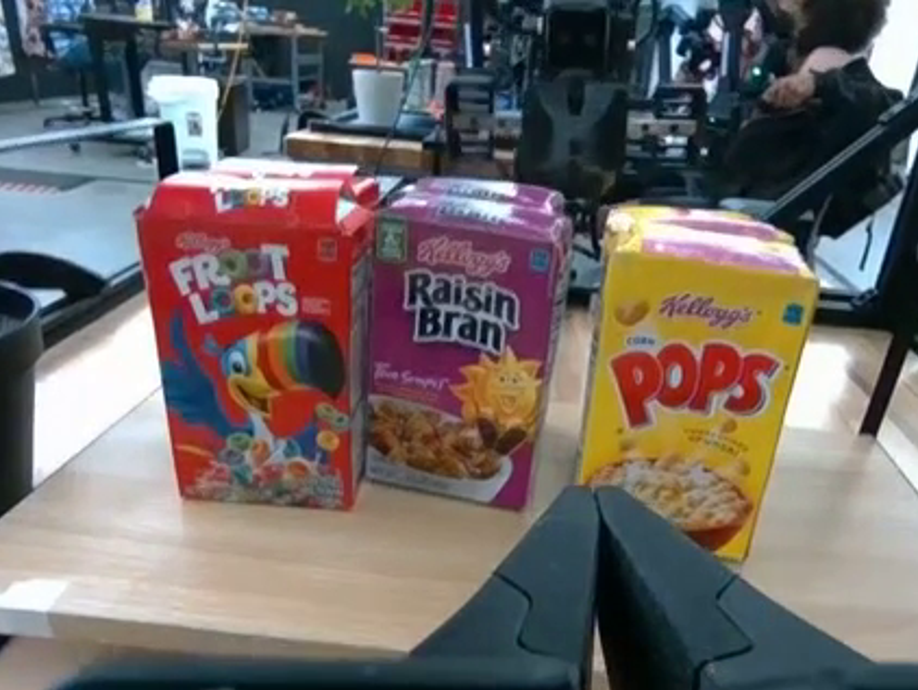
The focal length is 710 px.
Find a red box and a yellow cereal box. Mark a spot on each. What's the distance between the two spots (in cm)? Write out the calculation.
Red box: at (253, 240), depth ≈ 25.2 cm
Yellow cereal box: at (708, 303), depth ≈ 26.7 cm
Gap in the image plane ≈ 16.8 cm
Depth gap = 26.7 - 25.2 = 1.5 cm
Straight-line distance = √(gap in the image plane² + depth gap²) = √(16.8² + 1.5²) = 16.9 cm
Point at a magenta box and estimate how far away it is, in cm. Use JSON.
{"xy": [470, 270], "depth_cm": 27.1}
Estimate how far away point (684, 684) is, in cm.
6.3
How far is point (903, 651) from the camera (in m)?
0.250
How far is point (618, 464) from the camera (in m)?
0.302
